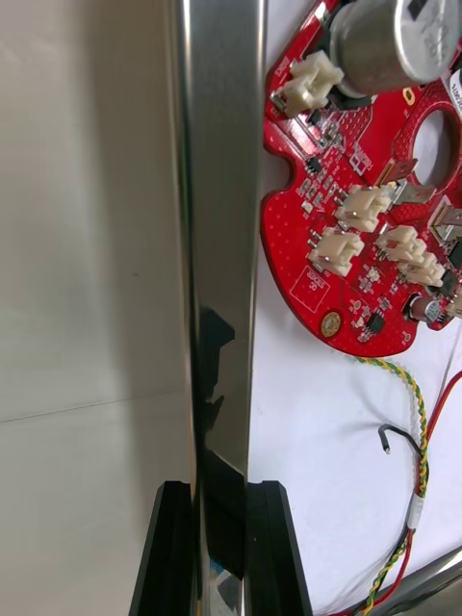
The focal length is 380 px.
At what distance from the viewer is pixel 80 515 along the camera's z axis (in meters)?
0.141

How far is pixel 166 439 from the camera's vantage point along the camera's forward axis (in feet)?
0.458

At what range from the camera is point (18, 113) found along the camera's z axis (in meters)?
0.085

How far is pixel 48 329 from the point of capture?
0.108 m

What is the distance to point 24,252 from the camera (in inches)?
3.83

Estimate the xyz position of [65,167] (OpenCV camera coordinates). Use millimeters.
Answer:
(-39, -34, 93)

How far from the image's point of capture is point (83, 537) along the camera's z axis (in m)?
0.145

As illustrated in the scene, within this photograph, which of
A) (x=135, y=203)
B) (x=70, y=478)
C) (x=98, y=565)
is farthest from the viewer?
(x=98, y=565)

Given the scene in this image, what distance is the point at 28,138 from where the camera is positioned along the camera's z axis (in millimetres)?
87

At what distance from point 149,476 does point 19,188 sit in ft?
0.361

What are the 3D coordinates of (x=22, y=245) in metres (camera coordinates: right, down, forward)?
(-0.051, -0.016, 0.096)

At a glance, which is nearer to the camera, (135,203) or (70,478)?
(135,203)

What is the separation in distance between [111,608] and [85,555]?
0.042 metres

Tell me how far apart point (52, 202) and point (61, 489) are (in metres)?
0.100

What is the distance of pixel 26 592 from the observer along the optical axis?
0.148 meters

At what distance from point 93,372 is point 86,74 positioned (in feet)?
0.266

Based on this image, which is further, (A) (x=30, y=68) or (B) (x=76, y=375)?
(B) (x=76, y=375)
